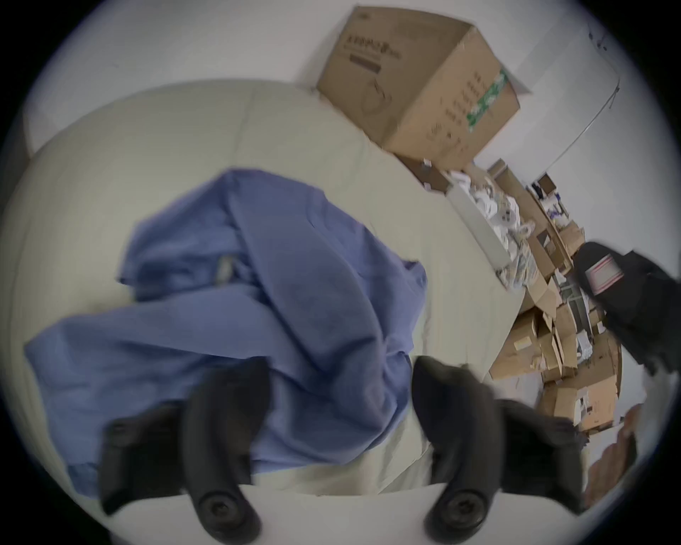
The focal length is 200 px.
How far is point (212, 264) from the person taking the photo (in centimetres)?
18.7

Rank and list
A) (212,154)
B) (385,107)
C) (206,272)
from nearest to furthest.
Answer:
(206,272), (212,154), (385,107)

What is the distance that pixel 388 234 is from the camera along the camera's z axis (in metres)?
0.326

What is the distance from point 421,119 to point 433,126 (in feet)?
0.221

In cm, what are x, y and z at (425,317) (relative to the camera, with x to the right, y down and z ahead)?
(12.4, 6.4, 27.5)

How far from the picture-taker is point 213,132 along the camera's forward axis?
10.93 inches

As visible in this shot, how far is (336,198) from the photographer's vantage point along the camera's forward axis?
0.312 metres

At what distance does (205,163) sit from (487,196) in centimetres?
75.2

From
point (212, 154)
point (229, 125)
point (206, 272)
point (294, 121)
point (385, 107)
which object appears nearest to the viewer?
point (206, 272)

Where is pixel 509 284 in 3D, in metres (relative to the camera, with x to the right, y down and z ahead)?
(0.498, 0.032, 0.463)

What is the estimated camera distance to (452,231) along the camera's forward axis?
1.471 feet

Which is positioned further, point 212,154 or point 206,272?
point 212,154

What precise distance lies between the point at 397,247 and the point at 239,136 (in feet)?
1.186

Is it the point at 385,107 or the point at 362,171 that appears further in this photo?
the point at 385,107

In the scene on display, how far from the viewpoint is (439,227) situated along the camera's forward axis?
428mm

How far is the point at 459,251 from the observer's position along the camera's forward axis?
1.374 ft

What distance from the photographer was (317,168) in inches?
13.09

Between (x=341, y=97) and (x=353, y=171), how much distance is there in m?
0.514

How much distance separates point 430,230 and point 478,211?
24.5 cm

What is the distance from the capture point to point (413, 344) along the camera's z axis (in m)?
0.243

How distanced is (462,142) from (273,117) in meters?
0.668

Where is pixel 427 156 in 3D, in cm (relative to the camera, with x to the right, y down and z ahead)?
(31.2, -42.0, 60.6)
